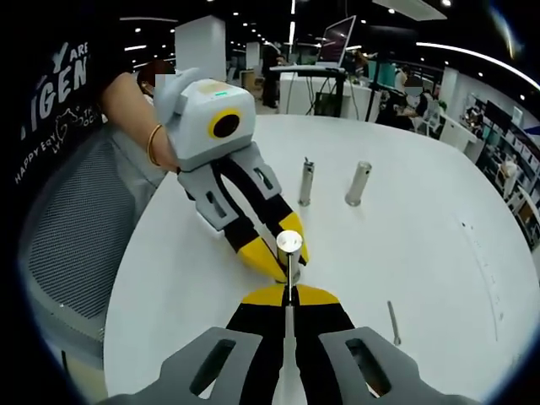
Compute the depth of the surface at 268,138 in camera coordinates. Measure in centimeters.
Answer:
around 39.4 cm
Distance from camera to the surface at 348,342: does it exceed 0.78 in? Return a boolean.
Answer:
true
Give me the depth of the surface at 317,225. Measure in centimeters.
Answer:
around 21.9 cm
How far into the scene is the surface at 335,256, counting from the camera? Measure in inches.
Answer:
around 7.4 in
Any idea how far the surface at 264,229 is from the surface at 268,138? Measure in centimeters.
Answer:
around 25.7 cm
